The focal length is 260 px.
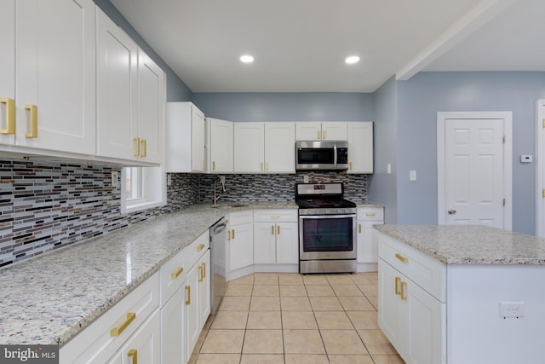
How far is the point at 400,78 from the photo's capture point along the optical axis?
3023 millimetres

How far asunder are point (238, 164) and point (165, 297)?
249 centimetres

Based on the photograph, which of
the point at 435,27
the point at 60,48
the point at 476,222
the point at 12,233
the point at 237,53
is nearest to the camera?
the point at 60,48

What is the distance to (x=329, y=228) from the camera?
10.9 feet

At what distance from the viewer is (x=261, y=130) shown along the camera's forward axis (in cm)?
362

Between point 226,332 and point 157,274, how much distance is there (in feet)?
3.99

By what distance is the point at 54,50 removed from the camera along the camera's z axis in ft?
3.04

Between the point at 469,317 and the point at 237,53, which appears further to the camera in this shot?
the point at 237,53

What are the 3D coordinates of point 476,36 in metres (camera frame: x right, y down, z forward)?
(1.83, -1.31, 2.32)

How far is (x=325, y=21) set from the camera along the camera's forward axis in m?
2.05

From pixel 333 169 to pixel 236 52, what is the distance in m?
1.93

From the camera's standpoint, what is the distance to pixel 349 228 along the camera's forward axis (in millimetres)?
3346

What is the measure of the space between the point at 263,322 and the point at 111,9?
2.69 metres

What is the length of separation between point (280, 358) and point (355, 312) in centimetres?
93

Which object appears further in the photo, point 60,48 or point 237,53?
point 237,53

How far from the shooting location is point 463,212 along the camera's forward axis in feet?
9.97

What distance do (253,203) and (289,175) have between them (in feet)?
2.28

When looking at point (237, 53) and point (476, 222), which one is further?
point (476, 222)

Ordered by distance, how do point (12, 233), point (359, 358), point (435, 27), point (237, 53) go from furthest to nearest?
1. point (237, 53)
2. point (435, 27)
3. point (359, 358)
4. point (12, 233)

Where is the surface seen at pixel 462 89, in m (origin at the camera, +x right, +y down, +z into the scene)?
(2.26, -1.10, 3.06)

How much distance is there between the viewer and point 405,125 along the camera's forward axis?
3.03 metres

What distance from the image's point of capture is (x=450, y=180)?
3.03 meters

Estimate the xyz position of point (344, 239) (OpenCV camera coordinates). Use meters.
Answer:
(0.94, 0.74, 3.35)
